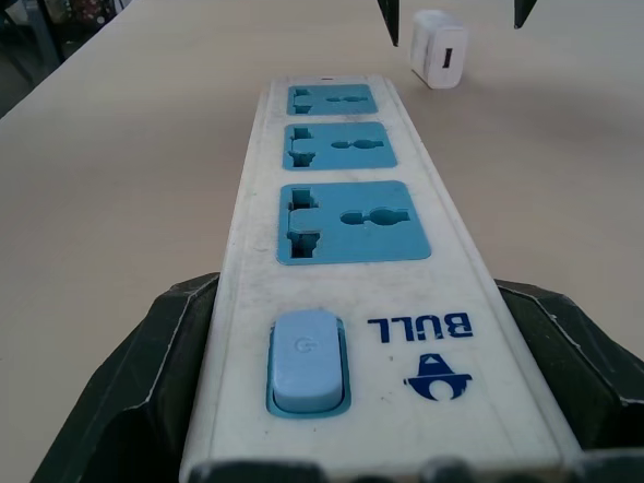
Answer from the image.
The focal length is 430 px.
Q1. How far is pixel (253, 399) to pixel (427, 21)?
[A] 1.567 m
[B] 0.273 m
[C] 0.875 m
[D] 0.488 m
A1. [B] 0.273 m

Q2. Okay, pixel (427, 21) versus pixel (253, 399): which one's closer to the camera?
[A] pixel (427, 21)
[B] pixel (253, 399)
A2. [B] pixel (253, 399)

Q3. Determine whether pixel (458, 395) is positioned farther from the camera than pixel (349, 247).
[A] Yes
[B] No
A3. [B] No

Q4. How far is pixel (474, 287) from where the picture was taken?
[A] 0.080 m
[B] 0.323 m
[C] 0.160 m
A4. [A] 0.080 m

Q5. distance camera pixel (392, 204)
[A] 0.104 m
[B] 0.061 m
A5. [A] 0.104 m

